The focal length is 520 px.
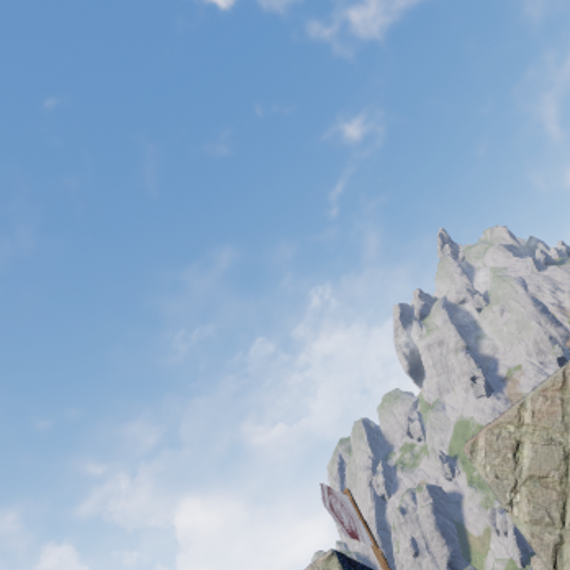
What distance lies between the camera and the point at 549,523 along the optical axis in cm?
318

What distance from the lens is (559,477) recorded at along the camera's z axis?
322 cm

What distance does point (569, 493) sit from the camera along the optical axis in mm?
3167

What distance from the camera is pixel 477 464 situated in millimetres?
3524

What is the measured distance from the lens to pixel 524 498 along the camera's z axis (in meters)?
3.30

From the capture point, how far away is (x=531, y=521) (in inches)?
128

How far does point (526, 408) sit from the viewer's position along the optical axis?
11.3 ft

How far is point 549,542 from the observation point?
3.16 m

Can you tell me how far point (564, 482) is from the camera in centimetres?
320
